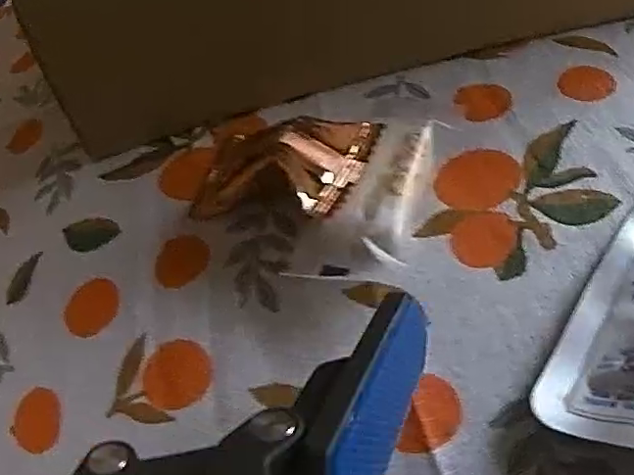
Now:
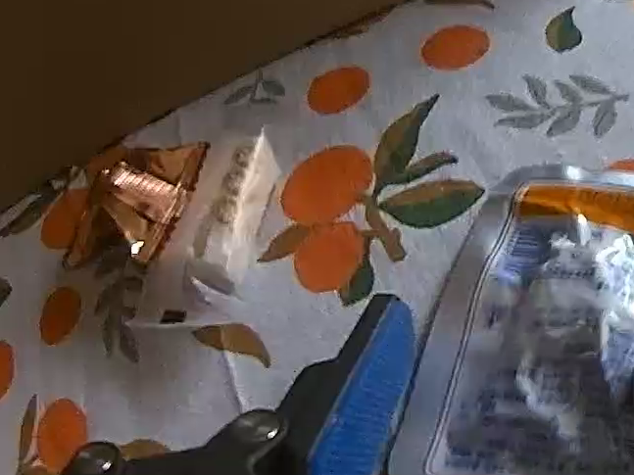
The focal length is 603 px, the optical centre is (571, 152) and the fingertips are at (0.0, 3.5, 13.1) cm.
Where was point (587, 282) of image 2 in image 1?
out of view
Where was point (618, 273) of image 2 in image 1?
out of view
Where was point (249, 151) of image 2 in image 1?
[418, 137]
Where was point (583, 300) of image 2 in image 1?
out of view
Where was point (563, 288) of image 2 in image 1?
out of view
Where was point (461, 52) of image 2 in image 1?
[592, 88]
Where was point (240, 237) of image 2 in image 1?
[404, 210]
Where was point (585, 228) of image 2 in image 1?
out of view
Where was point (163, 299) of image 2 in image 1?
[325, 253]
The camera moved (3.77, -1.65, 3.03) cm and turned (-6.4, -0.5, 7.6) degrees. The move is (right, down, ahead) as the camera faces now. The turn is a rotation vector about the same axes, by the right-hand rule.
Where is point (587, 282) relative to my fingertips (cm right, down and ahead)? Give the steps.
Match in image 1: out of view, so can't triangulate
Estimated depth ≈ 11.4 cm
Right of the camera = (x - centre x) * depth / focal length = (587 - 571) * 11.4 / 603 = 0.3 cm
Down from the camera = (y - centre y) * depth / focal length = (282 - 152) * 11.4 / 603 = 2.5 cm
From the fingertips = (right, down, depth) - fingertips = (0.3, 2.5, 11.4) - (0.0, 3.5, 13.1) = (0.3, -1.0, -1.7) cm
Would the fingertips close on that exact spot? maybe
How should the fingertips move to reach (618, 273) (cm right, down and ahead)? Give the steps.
Match in image 1: out of view, so can't triangulate
Estimated depth ≈ 11.6 cm
Right of the camera = (x - centre x) * depth / focal length = (618 - 571) * 11.6 / 603 = 0.9 cm
Down from the camera = (y - centre y) * depth / focal length = (273 - 152) * 11.6 / 603 = 2.3 cm
From the fingertips = (right, down, depth) - fingertips = (0.9, 2.3, 11.6) - (0.0, 3.5, 13.1) = (0.9, -1.2, -1.5) cm
Would the fingertips close on that exact spot? maybe
